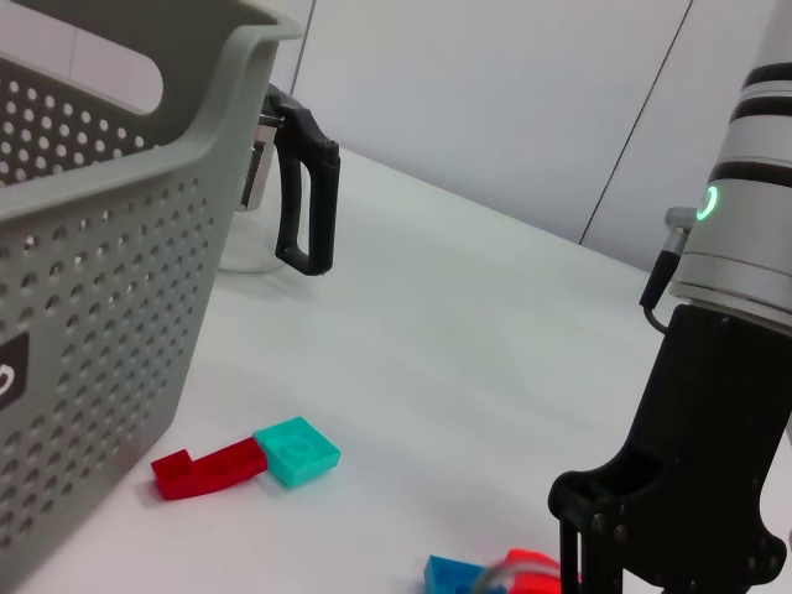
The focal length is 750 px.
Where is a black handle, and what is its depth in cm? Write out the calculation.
Location: (301, 142)
Edges: (302, 106), (311, 275)
Apparent size = sqrt((311 - 302)^2 + (275 - 106)^2) = 169 px
Real size: about 11.1 cm
Distance from the camera = focal length * real size / apparent size = 750 * 11.1 / 169 = 49.3 cm
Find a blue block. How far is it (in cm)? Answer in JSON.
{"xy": [447, 576], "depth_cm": 32.4}
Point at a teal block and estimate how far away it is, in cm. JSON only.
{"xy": [298, 451], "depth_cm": 36.2}
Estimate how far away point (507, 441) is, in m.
0.450
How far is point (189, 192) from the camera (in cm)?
26.0
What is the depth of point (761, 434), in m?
0.253
